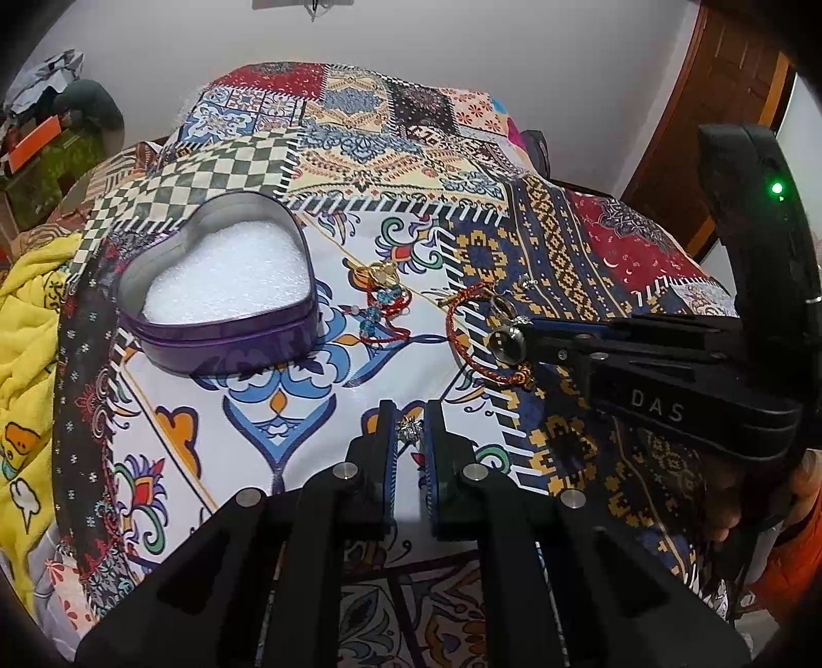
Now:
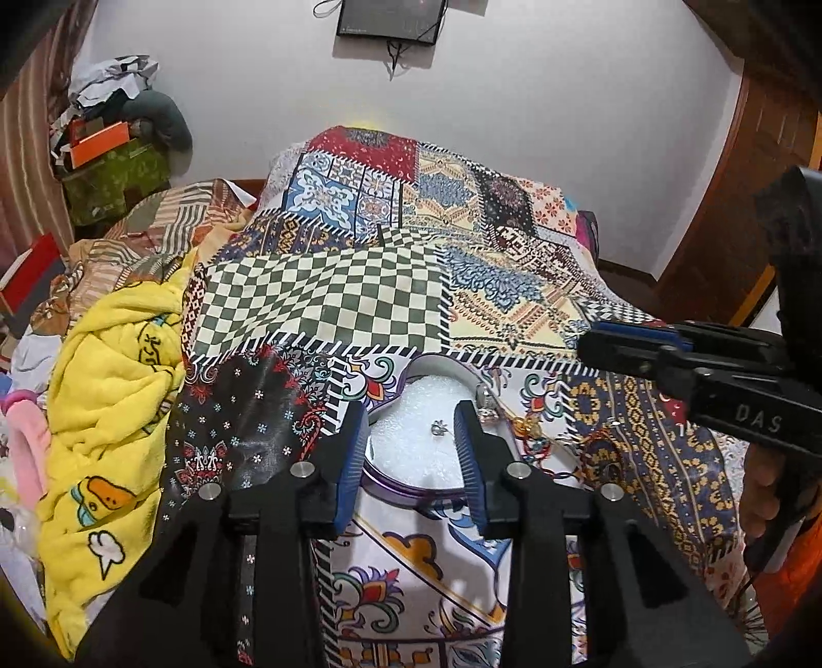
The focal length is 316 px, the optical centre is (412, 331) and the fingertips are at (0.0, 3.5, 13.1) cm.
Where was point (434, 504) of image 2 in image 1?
[216, 371]
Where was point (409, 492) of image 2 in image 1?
[158, 337]
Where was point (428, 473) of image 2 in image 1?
[191, 318]
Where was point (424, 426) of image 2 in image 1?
[207, 269]
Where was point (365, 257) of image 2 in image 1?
[218, 145]
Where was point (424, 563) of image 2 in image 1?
[185, 450]
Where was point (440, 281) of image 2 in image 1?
[286, 145]
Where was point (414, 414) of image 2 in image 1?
[204, 262]
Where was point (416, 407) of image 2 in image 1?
[209, 255]
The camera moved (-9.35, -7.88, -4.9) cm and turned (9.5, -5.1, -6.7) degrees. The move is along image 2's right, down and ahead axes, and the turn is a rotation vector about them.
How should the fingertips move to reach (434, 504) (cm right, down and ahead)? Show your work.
Match in image 1: (216, 371)
Lens distortion: too large to triangulate
Estimated depth ~ 17.3 cm
Right of the camera ~ 1.4 cm
Down from the camera ~ 10.7 cm
From the fingertips = (right, down, depth) - fingertips = (1.4, 10.7, 17.3) - (0.0, 3.5, 13.1) = (1.4, 7.2, 4.2) cm
Between the fingers? no
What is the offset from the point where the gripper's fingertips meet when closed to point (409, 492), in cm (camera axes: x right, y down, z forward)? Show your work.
Match in image 1: (158, 337)
Lens distortion: too large to triangulate
Estimated depth ~ 15.6 cm
Right of the camera ~ -0.1 cm
Down from the camera ~ 8.8 cm
From the fingertips = (right, down, depth) - fingertips = (-0.1, 8.8, 15.6) - (0.0, 3.5, 13.1) = (-0.1, 5.3, 2.5) cm
Between the fingers? no
